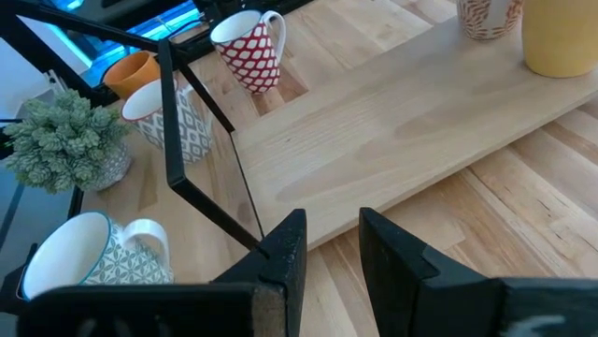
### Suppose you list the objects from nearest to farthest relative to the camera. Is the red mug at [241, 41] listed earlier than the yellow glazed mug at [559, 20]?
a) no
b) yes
a)

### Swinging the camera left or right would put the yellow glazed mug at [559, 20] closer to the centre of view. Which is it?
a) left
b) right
b)

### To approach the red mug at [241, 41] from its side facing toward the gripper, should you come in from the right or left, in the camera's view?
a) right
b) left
a)

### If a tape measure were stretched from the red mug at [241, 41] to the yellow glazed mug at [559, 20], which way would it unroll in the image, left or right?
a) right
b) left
a)

